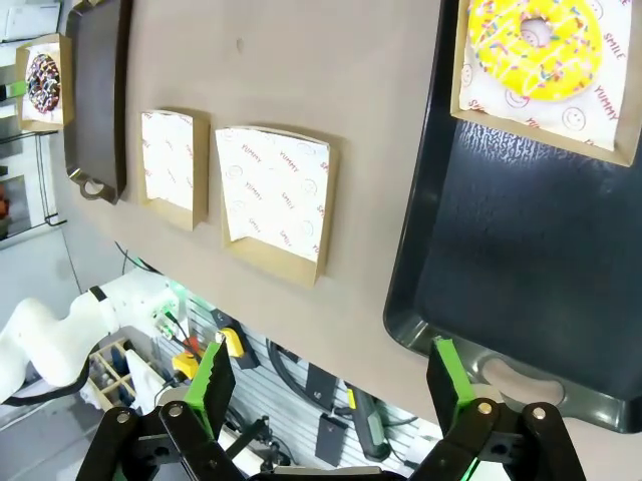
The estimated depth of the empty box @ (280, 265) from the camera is 39.2 cm.
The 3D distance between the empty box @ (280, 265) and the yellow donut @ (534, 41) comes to 31.8 cm.
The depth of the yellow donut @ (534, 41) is 17.6 cm.
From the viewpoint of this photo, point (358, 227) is 34.1 cm away.
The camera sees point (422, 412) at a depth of 36.9 cm.
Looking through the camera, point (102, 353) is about 311.3 cm away.
